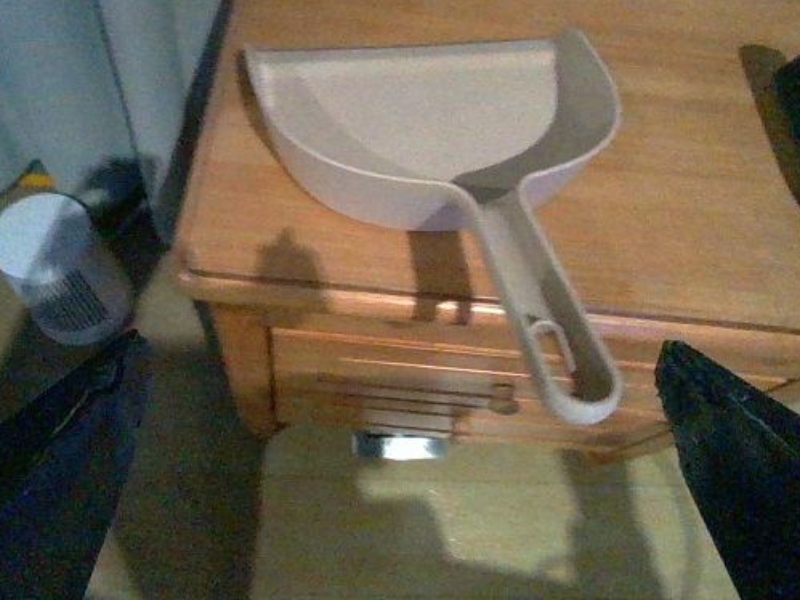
[INFO] lateral gap from the gripper to the nightstand at (x=699, y=201): right 22.1 centimeters
[INFO] the dustpan at (x=427, y=125) lateral side relative to the gripper: right
[INFO] forward end effector travel left to the dustpan at (x=427, y=125): 32.3 centimeters
